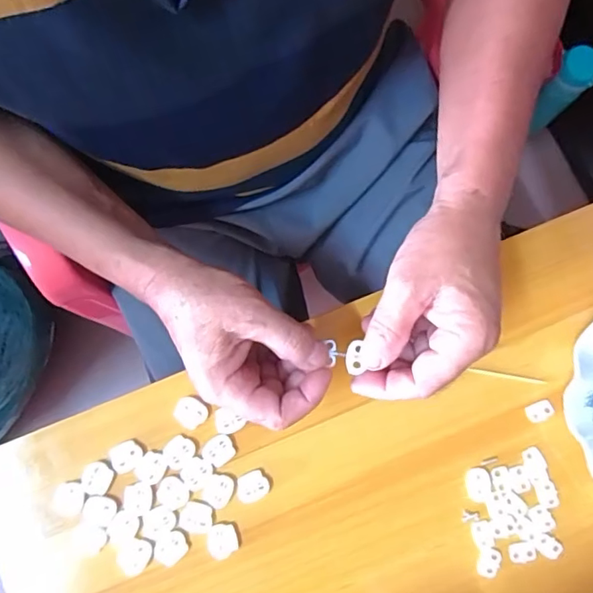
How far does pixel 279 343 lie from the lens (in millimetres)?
318

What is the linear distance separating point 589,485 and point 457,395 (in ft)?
0.409

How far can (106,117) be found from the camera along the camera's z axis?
319 mm

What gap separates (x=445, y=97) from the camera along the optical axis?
0.359m

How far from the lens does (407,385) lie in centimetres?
30.7

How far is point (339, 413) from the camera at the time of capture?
0.392m

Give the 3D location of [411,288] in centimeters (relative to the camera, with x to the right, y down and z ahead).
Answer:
(6.5, -0.5, 29.3)

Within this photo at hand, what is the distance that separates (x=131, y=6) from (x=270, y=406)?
228 mm

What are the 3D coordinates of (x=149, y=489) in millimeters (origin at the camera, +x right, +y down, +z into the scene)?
(-106, 140, 374)

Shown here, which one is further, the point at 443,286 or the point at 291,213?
the point at 291,213

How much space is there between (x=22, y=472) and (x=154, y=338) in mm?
153

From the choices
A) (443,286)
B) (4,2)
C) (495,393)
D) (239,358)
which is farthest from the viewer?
(495,393)

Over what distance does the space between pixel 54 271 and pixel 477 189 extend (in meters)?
0.323

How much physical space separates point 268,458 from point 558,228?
0.930 feet

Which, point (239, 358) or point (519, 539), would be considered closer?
point (239, 358)

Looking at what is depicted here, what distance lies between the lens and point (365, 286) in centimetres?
50.4

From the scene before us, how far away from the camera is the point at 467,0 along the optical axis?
0.353m

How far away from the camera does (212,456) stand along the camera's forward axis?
1.240 ft

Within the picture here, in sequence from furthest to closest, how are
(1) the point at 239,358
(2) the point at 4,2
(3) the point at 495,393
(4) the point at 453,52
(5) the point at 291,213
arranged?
(5) the point at 291,213 > (3) the point at 495,393 > (4) the point at 453,52 > (1) the point at 239,358 > (2) the point at 4,2

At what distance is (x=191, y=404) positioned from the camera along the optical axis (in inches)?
15.05

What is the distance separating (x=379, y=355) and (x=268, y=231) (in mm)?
205

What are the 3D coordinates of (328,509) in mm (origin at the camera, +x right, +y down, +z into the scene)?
(23, 157, 380)

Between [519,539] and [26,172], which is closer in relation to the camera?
[26,172]
